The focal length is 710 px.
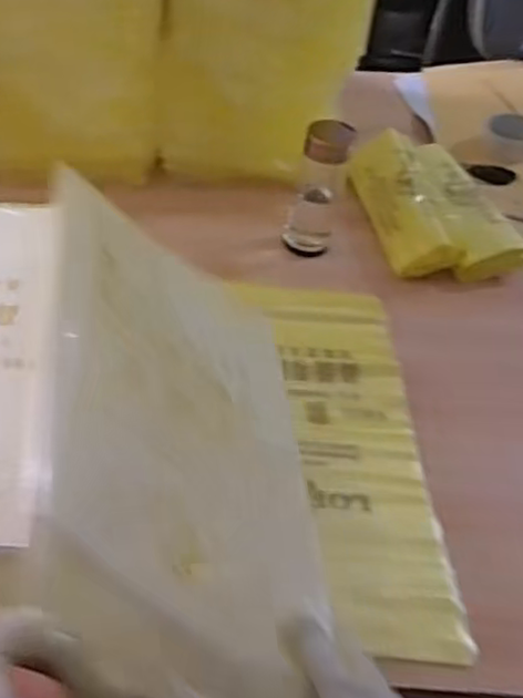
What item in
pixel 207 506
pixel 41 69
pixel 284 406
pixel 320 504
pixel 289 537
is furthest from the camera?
pixel 41 69

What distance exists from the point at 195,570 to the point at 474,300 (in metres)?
0.745

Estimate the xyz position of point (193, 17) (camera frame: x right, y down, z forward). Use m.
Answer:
(-0.100, -0.482, 1.002)

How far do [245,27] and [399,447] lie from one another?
0.627 meters

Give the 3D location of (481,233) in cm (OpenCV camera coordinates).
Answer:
(29.2, -16.1, 104.0)

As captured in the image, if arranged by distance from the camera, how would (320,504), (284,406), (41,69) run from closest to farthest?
(284,406) → (320,504) → (41,69)

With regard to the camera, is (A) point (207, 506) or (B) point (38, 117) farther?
(B) point (38, 117)

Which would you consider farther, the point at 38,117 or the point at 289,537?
the point at 38,117

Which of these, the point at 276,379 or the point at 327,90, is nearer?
the point at 276,379

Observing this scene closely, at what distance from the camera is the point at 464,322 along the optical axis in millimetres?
1070

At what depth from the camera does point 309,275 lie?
1078 mm

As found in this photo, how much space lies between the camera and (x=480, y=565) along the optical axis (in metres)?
1.039

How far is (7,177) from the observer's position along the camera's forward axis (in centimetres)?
109.5

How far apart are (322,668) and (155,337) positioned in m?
0.253

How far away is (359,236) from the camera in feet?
3.551

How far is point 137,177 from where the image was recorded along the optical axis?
3.695 ft

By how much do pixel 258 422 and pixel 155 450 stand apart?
15.4 centimetres

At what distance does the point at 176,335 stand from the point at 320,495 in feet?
0.912

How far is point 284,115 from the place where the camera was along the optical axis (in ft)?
3.598

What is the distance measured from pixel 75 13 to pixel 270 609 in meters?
0.839

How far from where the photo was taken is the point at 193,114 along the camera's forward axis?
1.089 meters

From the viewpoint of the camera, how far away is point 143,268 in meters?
0.598

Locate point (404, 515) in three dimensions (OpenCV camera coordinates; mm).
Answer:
(138, 167, 771)
